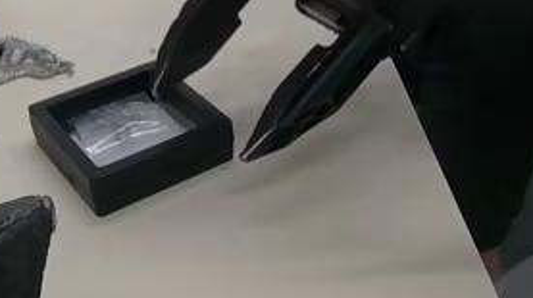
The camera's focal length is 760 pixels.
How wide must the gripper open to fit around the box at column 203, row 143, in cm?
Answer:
Roughly 7.1 cm
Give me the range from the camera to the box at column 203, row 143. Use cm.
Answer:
Roughly 32.4 cm
